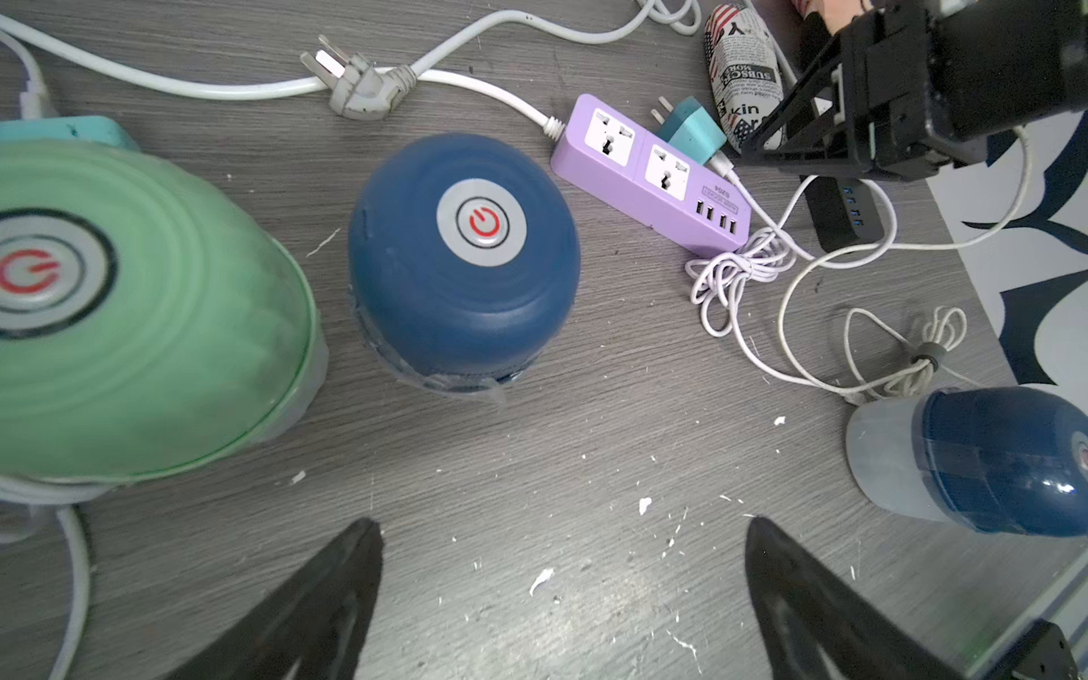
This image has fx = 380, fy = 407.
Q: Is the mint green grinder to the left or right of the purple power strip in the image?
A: left
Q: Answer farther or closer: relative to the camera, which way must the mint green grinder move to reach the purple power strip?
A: farther
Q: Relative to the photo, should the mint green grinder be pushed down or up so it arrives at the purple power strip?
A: up
